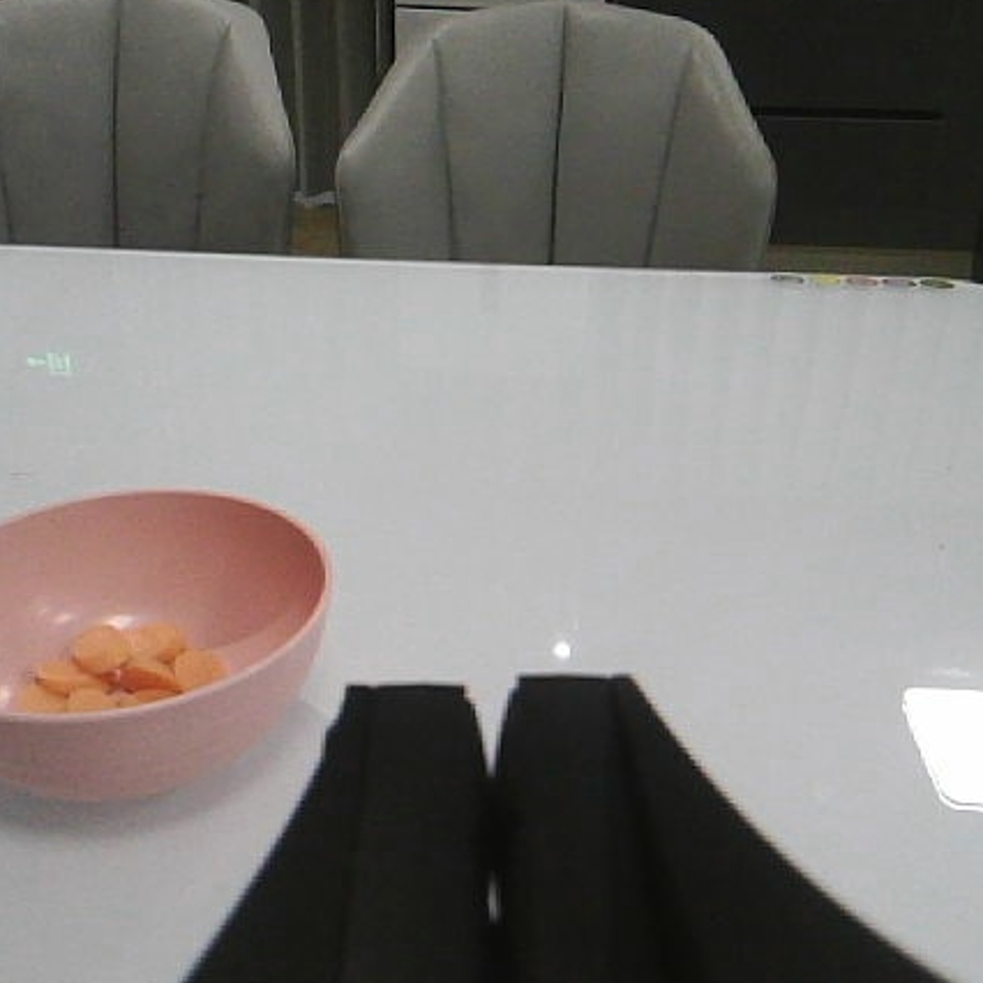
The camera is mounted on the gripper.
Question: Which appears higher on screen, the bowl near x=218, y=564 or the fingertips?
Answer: the bowl near x=218, y=564

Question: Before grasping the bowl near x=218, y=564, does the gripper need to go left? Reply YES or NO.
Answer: YES

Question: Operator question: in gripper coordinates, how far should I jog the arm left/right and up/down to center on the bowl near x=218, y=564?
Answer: 97mm to the left, 115mm down

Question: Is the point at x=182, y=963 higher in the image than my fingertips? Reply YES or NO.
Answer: NO

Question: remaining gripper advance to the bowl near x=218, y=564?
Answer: 283mm

